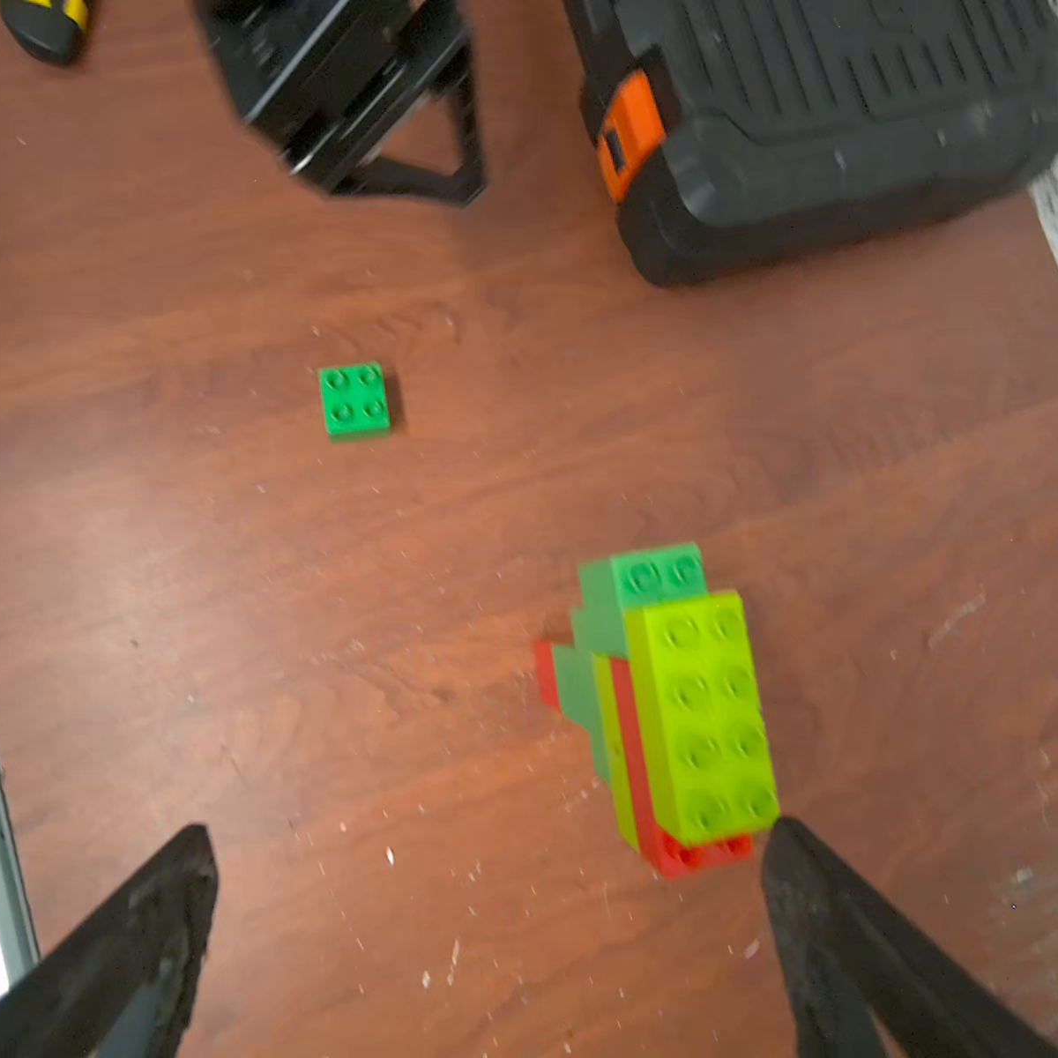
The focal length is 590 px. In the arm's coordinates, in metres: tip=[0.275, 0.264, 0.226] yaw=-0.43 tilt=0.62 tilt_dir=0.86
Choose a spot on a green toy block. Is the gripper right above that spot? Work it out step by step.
Green toy block: at (696, 685)
Spot straight below the gripper: (415, 681)
Offset right in the image ≈ 0.073 m
Offset up in the image ≈ 0.015 m
Image right, in the arm's axes = (cos(yaw), sin(yaw)) = (cos(-0.43), sin(-0.43)) = (0.909, -0.417)
Image up, in the arm's axes = (-sin(yaw), cos(yaw)) = (0.417, 0.909)
Move = offset right · image right + offset up · image up = 0.073 · (0.909, -0.417) + 0.015 · (0.417, 0.909) = (0.073, -0.017) m
Goal = tip + move = (0.275, 0.264) + (0.073, -0.017) = (0.348, 0.247) m
Distance to move = √(0.073² + (-0.017)²) = 0.075 m
Lined up (within 0.02 m)? 0.075 ≥ 0.02, so no
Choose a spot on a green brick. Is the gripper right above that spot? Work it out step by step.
Green brick: at (637, 578)
Spot straight below the gripper: (415, 681)
Offset right in the image ≈ 0.064 m
Offset up in the image ≈ 0.046 m
Image right, in the arm's axes = (cos(yaw), sin(yaw)) = (cos(-0.43), sin(-0.43)) = (0.909, -0.417)
Image up, in the arm's axes = (-sin(yaw), cos(yaw)) = (0.417, 0.909)
Move = offset right · image right + offset up · image up = 0.064 · (0.909, -0.417) + 0.046 · (0.417, 0.909) = (0.077, 0.015) m
Goal = tip + move = (0.275, 0.264) + (0.077, 0.015) = (0.352, 0.279) m
Distance to move = √(0.077² + 0.015²) = 0.078 m
Lined up (within 0.02 m)? 0.078 ≥ 0.02, so no
